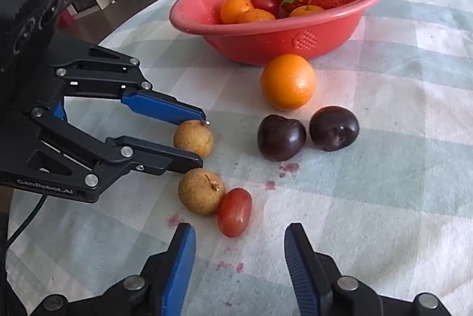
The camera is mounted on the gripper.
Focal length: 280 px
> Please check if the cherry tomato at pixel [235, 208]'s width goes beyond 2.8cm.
no
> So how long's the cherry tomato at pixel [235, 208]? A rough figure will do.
Maybe 3cm.
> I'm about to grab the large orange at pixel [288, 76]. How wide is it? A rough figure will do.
Close to 4cm.
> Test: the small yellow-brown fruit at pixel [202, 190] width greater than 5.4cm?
no
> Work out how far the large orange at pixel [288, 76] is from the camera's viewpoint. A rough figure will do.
The depth is 17cm.
